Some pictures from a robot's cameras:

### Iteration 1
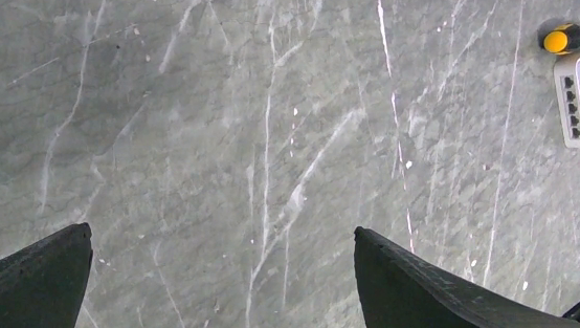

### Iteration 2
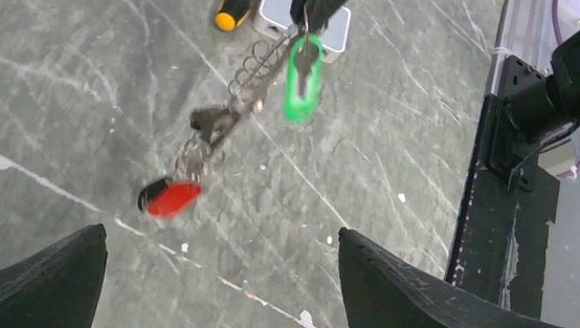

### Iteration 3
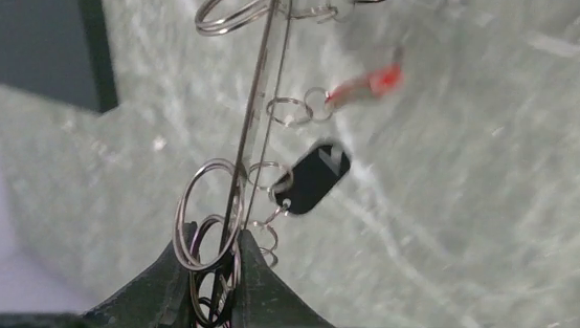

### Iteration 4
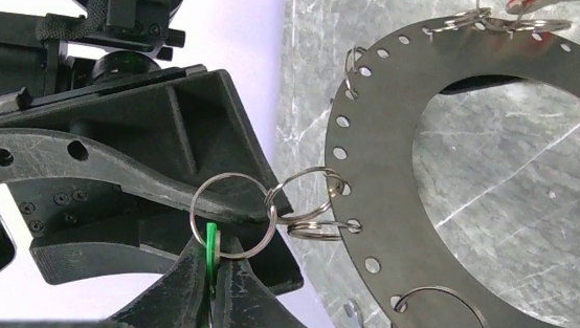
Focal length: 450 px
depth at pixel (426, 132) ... 0.461 m
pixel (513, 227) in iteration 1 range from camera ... 0.505 m
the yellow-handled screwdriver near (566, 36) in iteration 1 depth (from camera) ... 0.492 m
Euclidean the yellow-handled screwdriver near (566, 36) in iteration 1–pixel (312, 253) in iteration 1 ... 0.360 m
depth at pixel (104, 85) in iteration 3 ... 0.369 m
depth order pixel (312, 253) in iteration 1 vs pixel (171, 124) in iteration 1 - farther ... Pixel (312, 253) in iteration 1
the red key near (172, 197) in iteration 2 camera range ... 0.281 m
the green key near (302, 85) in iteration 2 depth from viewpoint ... 0.239 m
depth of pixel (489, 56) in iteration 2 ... 0.662 m
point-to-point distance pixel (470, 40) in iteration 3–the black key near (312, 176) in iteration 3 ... 0.132 m
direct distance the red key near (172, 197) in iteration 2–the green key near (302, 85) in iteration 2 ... 0.110 m
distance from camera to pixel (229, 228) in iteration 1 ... 0.297 m
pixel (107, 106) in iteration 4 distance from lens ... 0.171 m
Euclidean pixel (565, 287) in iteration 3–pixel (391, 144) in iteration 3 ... 0.131 m
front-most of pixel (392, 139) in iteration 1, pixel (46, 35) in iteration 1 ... Pixel (46, 35) in iteration 1
